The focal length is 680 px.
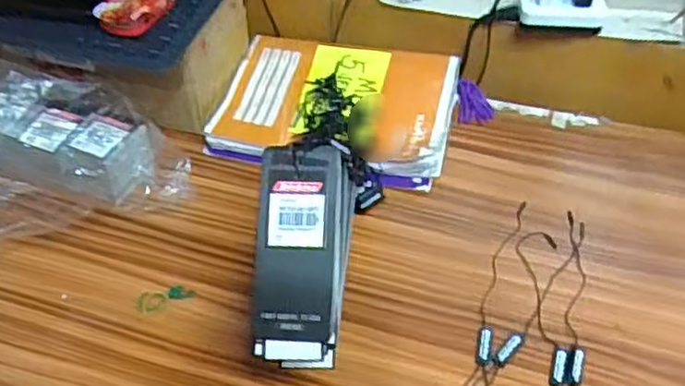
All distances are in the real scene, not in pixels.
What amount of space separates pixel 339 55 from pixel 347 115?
0.08 meters

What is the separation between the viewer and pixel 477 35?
0.61 meters

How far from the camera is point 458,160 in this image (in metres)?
0.59

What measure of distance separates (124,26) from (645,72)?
43.7 cm

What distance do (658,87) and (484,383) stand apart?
1.055 feet

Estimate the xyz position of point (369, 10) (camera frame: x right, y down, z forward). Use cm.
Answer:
(2.5, -17.0, 63.7)

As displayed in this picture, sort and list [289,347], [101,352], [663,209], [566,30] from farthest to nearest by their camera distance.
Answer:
[566,30] → [663,209] → [101,352] → [289,347]

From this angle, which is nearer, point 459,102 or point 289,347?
point 289,347

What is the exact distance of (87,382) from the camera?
1.496ft

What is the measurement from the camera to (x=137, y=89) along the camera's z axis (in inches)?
23.44

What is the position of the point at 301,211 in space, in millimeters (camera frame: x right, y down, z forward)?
(-26, 11, 428)

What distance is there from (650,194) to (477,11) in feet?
0.70

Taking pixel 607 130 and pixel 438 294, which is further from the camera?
pixel 607 130

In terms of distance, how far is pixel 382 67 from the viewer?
63.9 centimetres

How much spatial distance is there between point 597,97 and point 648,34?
70 mm

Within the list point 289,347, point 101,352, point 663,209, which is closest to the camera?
point 289,347

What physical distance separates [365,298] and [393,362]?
0.179 feet

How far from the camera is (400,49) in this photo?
0.65 metres

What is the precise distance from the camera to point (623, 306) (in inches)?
18.92

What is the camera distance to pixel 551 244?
52.1 cm

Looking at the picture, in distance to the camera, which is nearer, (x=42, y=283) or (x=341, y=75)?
(x=42, y=283)

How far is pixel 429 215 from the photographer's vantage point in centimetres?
54.6

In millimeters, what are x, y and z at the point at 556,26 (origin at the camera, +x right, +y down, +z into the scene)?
(184, -143, 586)
